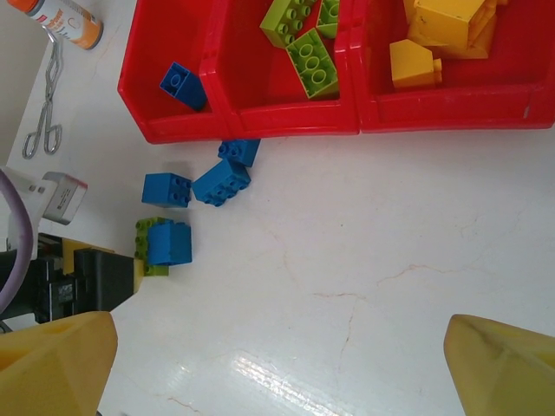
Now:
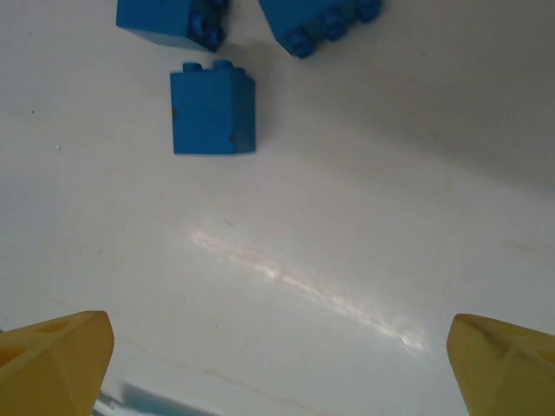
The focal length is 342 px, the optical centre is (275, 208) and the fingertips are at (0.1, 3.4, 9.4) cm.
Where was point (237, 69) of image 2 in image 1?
[177, 223]
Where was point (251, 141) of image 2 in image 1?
[187, 256]
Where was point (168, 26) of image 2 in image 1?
[160, 199]
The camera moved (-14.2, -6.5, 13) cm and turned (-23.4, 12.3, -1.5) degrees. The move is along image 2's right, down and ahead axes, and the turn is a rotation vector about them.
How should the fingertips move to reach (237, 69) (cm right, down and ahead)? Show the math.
Same point in image 1: (177, 223)
Lens distortion: small
With the camera's turn undone = (177, 223) rotated by (23.4, -12.3, 1.5) degrees = (80, 67)
Disparity in x = 80 - 237 = -157 px
Pixels from centre = 80 - 275 = -195 px
Depth = (focal length · move right - pixels from centre · move ahead) / disparity = (342 · (-14.2) - (-195) · 13) / (-157) = (-4856.4 - (-2535)) / (-157) = -2321.4 / (-157) = 14.8 cm
Right of the camera = (x - centre x) · depth / focal length = (237 - 275) · 14.8 / 342 = -1.6 cm
Down from the camera = (y - centre y) · depth / focal length = (69 - 208) · 14.8 / 342 = -6.0 cm
Offset = (right, down, depth) - fingertips = (-1.6, -6.0, 14.8) - (0.1, 3.4, 9.4) = (-1.7, -9.4, 5.4) cm
Between the fingers? no
